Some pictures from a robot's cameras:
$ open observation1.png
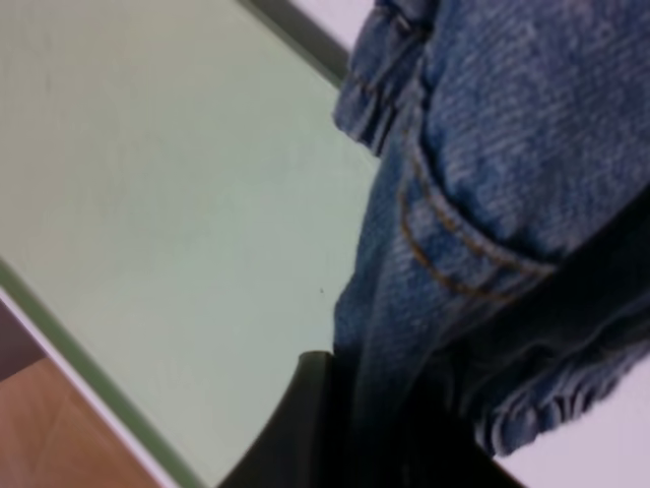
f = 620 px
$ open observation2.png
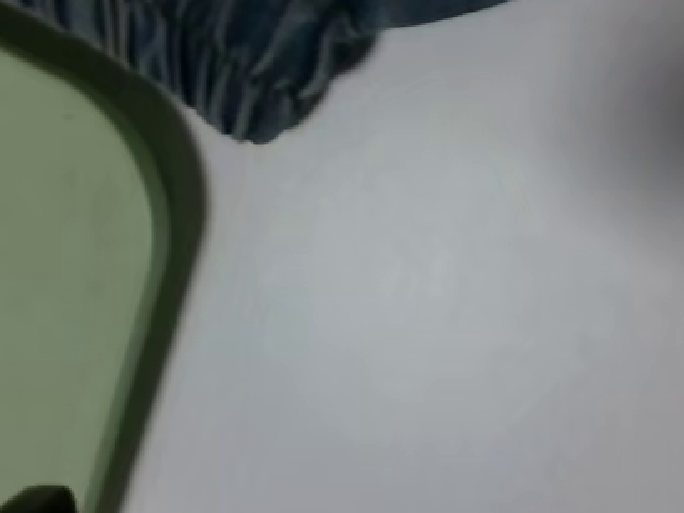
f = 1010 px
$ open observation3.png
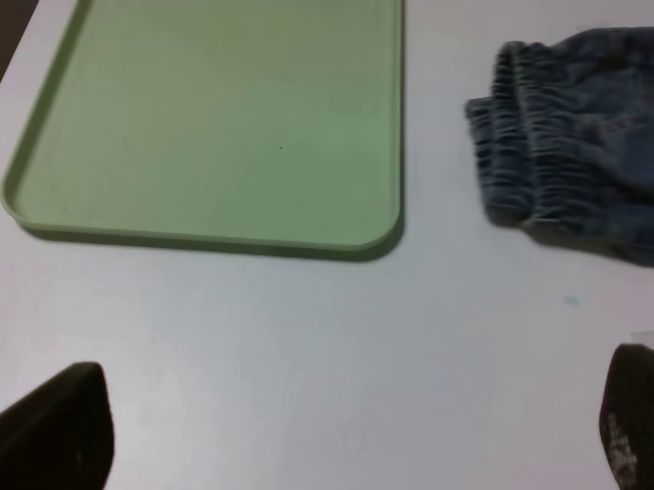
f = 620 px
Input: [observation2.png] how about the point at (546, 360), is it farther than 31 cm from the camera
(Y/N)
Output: N.
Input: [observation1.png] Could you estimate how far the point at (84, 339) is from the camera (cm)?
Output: 38.5 cm or so.
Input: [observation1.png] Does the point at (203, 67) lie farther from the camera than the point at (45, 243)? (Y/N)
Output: N.
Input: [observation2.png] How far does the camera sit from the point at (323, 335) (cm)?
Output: Roughly 24.2 cm from the viewpoint.
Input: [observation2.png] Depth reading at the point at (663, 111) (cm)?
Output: I'd estimate 19.8 cm.
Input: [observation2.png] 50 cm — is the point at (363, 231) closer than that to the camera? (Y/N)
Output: Y.
